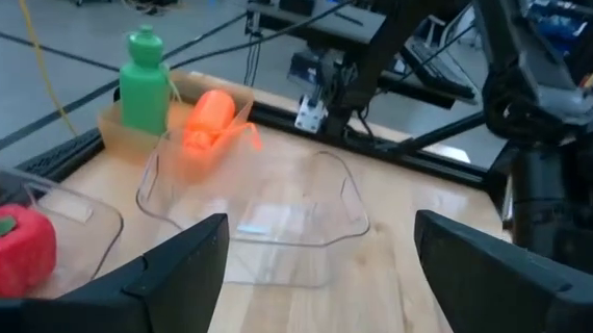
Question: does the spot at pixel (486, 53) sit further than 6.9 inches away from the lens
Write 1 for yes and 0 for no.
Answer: 1

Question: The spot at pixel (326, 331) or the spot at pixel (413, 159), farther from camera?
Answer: the spot at pixel (413, 159)

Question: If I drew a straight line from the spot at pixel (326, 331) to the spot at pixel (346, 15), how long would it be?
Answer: around 43.6 inches

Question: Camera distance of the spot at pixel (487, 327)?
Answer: around 2.9 inches

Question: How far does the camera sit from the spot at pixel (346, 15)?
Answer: around 47.2 inches

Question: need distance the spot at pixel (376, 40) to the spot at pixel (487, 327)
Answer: around 22.2 inches

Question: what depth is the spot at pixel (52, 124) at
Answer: around 76.7 inches

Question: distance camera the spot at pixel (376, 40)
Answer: around 22.5 inches

